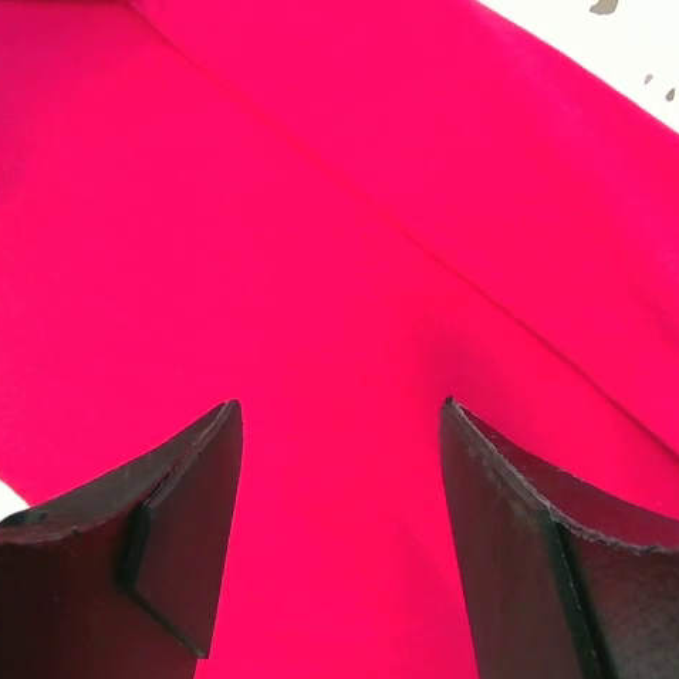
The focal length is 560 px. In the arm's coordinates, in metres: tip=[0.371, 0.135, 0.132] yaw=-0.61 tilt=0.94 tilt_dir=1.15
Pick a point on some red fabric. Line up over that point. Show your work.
Red fabric: pixel (347, 213)
Spot straight below the gripper: (401, 397)
Error right in the picture ≈ -0.025 m
Error up in the picture ≈ 0.088 m
Picture right, in the arm's axes = (cos(yaw), sin(yaw)) = (cos(-0.61), sin(-0.61)) = (0.820, -0.573)
Picture up, in the arm's axes = (-sin(yaw), cos(yaw)) = (0.573, 0.820)
Move = error right × picture right + error up × picture up = -0.025 × (0.820, -0.573) + 0.088 × (0.573, 0.820) = (0.030, 0.086) m
Goal = tip + move = (0.371, 0.135) + (0.030, 0.086) = (0.401, 0.221) m
Length of the move = √(0.030² + 0.086²) = 0.091 m
Lined up before the move (within 0.02 m)? 0.091 ≥ 0.02, so no
